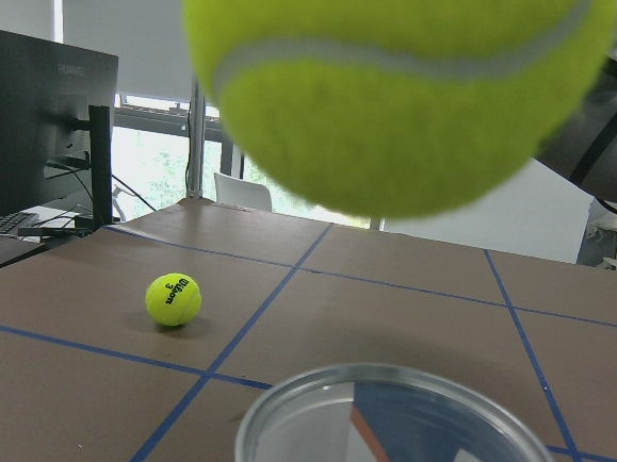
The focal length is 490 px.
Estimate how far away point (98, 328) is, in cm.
61.7
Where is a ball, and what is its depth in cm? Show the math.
Position in the image: (174, 294)
Edges: (168, 274), (178, 325)
Size in the image = √((178 − 168)² + (325 − 274)²) = 52 px
Physical size ≈ 6.8 cm
Depth = focal length × physical size ÷ size in the image = 490 × 6.8 ÷ 52 = 64.1 cm
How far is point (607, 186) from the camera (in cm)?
43.0
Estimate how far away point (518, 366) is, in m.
0.679
